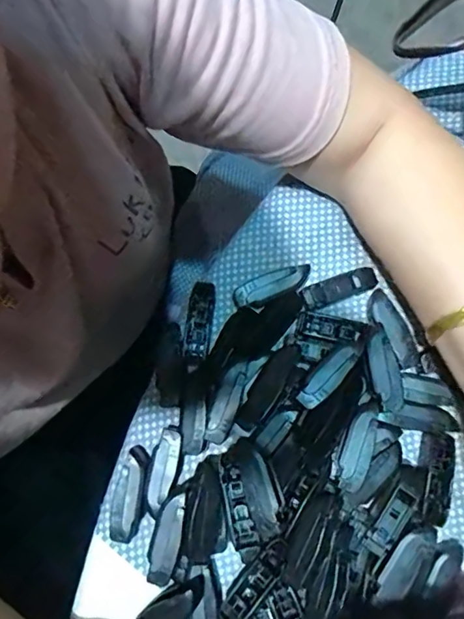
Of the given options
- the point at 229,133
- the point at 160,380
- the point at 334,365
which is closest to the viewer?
the point at 229,133

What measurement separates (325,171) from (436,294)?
10.2 centimetres

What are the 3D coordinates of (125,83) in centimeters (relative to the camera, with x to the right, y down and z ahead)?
(-5.2, -10.9, 23.5)

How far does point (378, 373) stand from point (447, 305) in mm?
65

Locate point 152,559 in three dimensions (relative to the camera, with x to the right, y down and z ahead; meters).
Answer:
(-0.046, 0.144, 0.281)

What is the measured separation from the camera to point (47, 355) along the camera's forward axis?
1.045ft

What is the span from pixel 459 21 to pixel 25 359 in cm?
35.7

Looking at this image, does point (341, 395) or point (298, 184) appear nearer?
point (341, 395)

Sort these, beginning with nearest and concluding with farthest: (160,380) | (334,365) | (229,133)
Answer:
(229,133) → (334,365) → (160,380)

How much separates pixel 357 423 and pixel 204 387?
0.103 m

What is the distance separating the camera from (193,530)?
11.37 inches

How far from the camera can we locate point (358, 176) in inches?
11.49

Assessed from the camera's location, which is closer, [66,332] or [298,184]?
[66,332]

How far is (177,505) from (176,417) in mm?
61

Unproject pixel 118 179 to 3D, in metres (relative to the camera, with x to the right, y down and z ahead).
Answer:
(-0.063, -0.072, 0.269)

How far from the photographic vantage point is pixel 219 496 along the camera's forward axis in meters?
0.298

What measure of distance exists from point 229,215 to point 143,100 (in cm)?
32.9

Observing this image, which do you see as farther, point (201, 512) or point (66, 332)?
point (66, 332)

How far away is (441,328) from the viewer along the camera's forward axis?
0.874 ft

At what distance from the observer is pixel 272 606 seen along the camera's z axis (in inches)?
11.57

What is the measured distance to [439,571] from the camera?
0.300 metres

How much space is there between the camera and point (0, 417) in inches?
13.52

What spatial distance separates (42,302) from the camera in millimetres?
293
